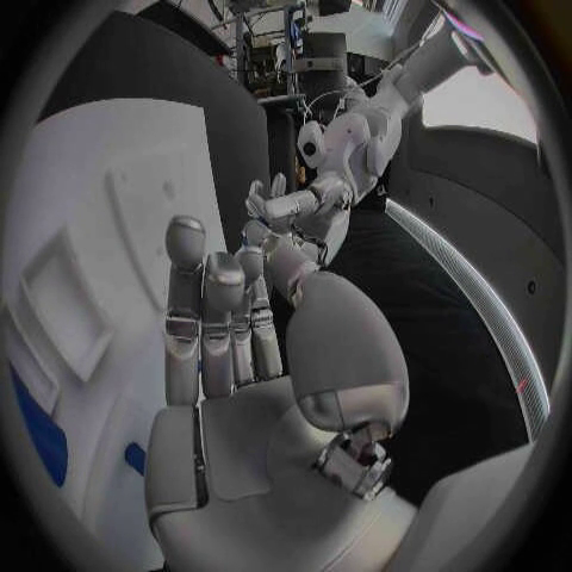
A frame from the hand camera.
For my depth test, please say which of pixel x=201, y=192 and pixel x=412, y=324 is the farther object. Pixel x=412, y=324.
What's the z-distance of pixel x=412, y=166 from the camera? 1.598 m or so.
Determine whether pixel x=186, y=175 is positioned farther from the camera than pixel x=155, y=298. yes
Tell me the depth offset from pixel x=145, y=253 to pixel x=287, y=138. Roughly 0.796 m farther from the camera.
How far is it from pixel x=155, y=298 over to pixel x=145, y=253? It's about 0.035 m.
